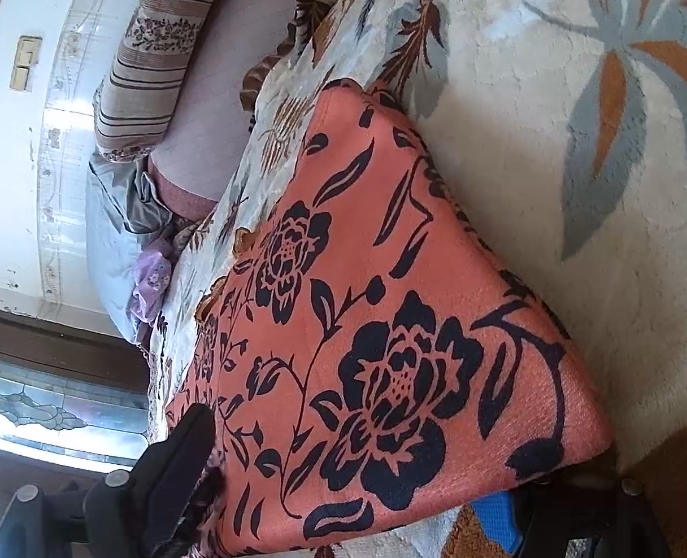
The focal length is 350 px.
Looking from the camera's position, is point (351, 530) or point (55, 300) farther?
point (55, 300)

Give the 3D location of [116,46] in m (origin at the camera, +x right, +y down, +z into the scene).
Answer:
(-0.553, -0.609, 0.586)

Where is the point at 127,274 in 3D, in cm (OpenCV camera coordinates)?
(-57.4, -2.2, 79.8)

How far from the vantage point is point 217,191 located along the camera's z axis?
660 millimetres

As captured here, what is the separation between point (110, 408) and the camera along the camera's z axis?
105.5 cm

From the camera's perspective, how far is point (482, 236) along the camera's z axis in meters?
0.121

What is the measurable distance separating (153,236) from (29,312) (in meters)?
0.962

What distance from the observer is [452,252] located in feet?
0.334

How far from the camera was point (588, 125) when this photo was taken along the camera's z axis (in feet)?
0.283

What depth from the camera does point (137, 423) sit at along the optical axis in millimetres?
1090

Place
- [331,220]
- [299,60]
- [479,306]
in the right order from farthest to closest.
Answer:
[299,60] > [331,220] > [479,306]

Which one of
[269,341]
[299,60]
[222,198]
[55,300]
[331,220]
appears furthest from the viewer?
[55,300]

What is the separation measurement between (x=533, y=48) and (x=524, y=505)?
166 millimetres

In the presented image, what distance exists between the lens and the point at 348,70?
0.905 ft

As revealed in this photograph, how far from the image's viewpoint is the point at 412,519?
0.269 ft

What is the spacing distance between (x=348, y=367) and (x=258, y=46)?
562mm

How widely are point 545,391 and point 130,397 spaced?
4.801 feet

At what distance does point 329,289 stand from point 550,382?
0.349ft

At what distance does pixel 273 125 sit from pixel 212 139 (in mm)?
218

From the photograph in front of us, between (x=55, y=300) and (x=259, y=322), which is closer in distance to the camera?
(x=259, y=322)

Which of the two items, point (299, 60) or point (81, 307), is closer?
point (299, 60)

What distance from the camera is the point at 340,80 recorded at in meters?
0.203

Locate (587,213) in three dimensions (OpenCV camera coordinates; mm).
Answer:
(74, -21, 85)
